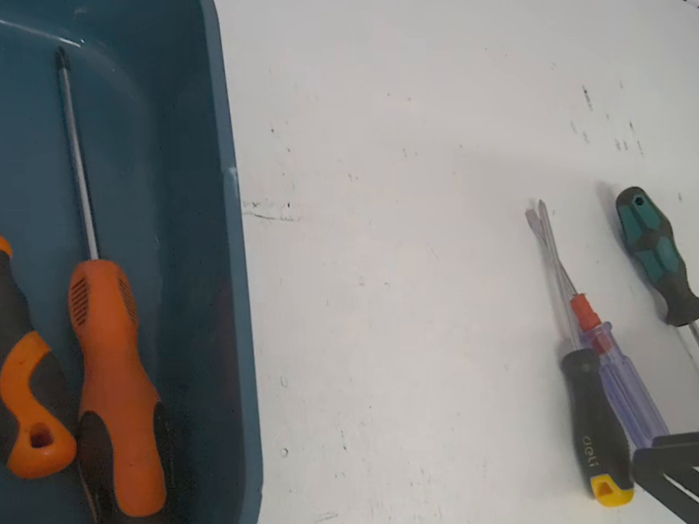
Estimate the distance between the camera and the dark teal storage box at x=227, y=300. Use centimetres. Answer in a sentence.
I'd say 18.3 cm.
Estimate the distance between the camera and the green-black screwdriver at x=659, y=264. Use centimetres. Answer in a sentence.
I'd say 41.3 cm.
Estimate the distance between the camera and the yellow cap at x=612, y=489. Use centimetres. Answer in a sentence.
I'd say 30.4 cm.
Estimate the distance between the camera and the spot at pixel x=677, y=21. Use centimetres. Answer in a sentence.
I'd say 67.7 cm.
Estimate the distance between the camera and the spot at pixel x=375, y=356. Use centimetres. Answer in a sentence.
I'd say 28.1 cm.
